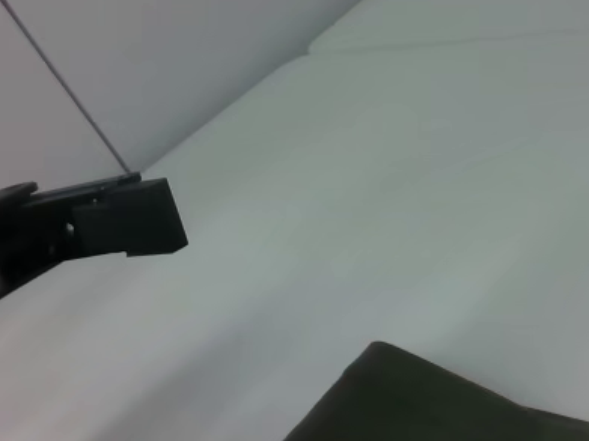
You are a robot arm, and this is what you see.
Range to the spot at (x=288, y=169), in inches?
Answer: 25.2in
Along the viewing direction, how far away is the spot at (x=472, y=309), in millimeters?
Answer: 383mm
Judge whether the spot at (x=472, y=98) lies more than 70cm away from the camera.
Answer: No
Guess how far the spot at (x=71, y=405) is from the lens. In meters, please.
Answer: 0.517m
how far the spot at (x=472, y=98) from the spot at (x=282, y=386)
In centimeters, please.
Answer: 24.2cm
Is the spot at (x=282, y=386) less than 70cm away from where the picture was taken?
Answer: Yes
